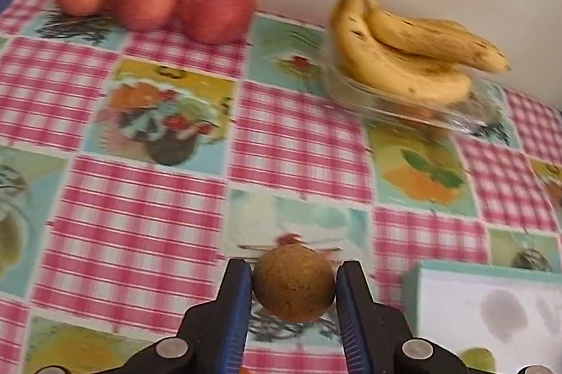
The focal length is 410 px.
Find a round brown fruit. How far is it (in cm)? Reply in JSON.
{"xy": [294, 284], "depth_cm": 12.1}
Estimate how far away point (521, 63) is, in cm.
51.5
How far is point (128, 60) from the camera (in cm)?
36.3
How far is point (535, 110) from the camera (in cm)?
53.5
